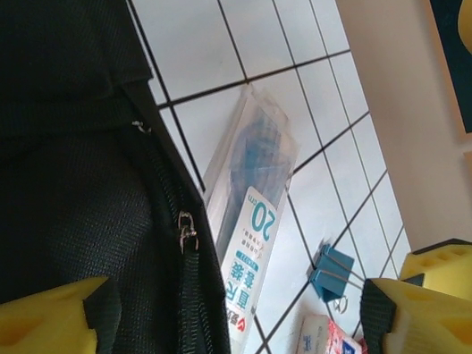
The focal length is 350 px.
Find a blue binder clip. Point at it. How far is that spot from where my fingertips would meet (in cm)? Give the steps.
Where the fingertips would meet: at (239, 294), depth ≈ 9.4 cm
Blue binder clip: at (332, 273), depth ≈ 35.0 cm
Forward = object depth − fingertip depth = 35.0 − 9.4 = 25.6 cm
Right of the fingertips ≈ 9.6 cm
Down from the fingertips ≈ 7.2 cm
Total distance = √(forward² + right² + down²) = √(25.6² + 9.6² + 7.2²) = 28.3 cm
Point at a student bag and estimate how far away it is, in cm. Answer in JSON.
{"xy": [39, 128], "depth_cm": 12.4}
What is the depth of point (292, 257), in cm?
33.1
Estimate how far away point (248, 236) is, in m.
0.28
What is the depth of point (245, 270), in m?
0.27
